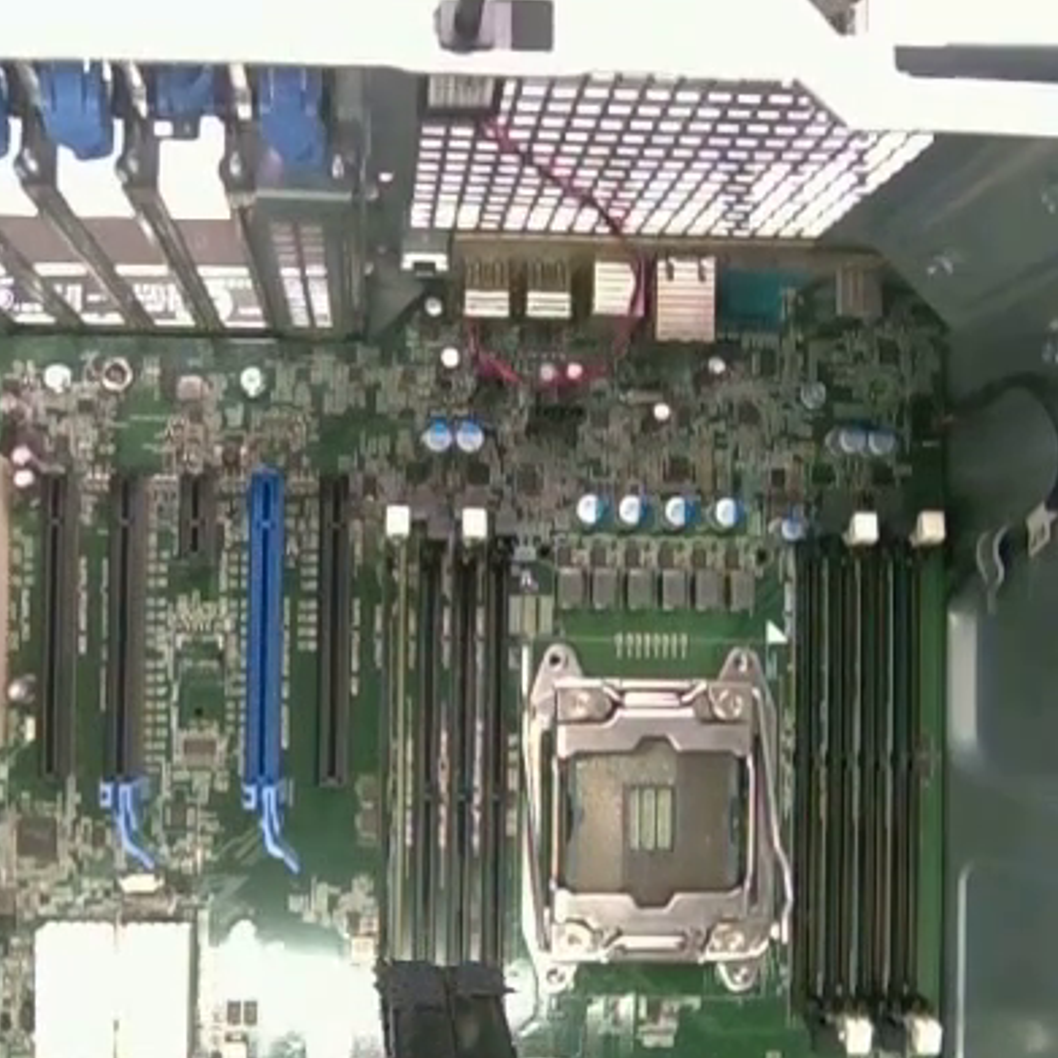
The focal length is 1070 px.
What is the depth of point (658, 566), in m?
0.328
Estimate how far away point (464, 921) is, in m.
0.323
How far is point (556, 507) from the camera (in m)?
0.329
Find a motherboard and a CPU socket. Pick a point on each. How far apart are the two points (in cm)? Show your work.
Motherboard: pixel (455, 639), depth ~ 32.6 cm
CPU socket: pixel (653, 842), depth ~ 32.4 cm
Offset across the image ~ 8.6 cm
Depth offset = 32.6 - 32.4 = 0.2 cm
Distance = sqrt(offset across the image**2 + depth offset**2) = sqrt(8.6**2 + 0.2**2) = 8.6 cm
